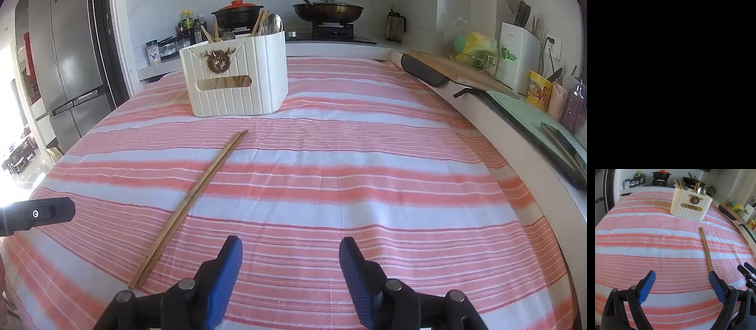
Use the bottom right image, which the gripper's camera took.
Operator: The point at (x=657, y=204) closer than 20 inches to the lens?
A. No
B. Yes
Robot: B.
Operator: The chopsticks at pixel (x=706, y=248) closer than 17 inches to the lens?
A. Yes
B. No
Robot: A.
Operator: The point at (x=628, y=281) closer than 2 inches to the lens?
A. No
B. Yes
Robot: A.
